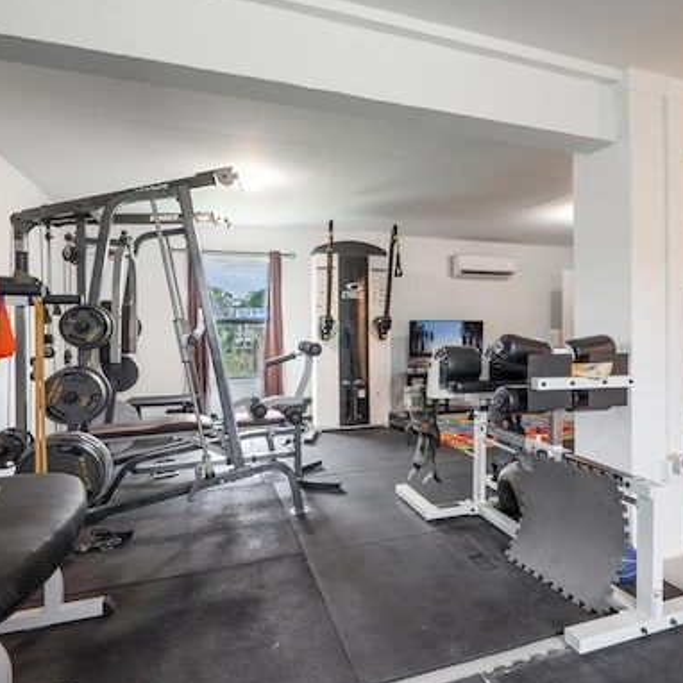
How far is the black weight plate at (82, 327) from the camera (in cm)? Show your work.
Opposite edges: (58, 326), (114, 326)
Real span ≈ 29.5 cm
Apparent span = 114 - 58 = 56 px
Focal length ≈ 480 px
Distance from the camera = focal length · real span / apparent span = 480 · 29.5 / 56 = 252.9 cm
